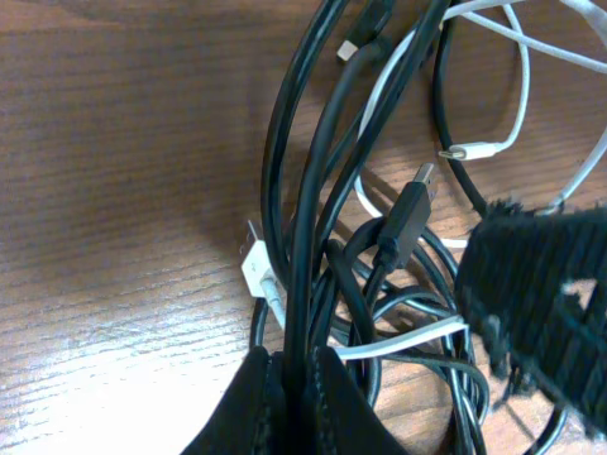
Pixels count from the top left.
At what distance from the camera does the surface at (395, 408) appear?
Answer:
It's about 18.0 centimeters away.
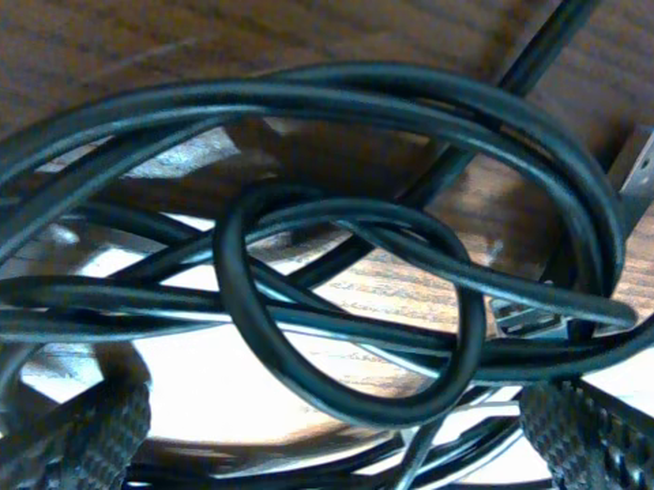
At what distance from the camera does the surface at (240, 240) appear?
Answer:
It's about 6.5 centimeters away.
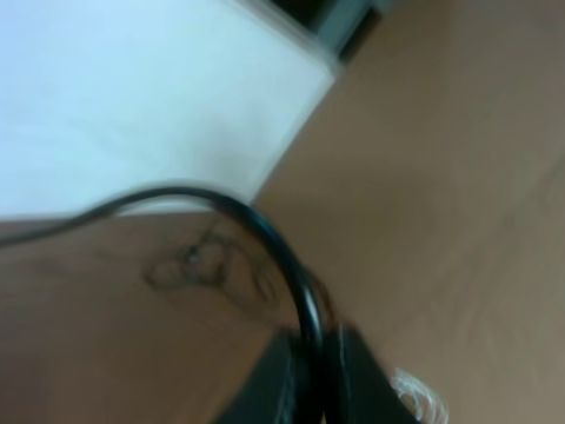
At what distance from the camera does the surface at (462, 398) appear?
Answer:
It's about 65.4 centimeters away.
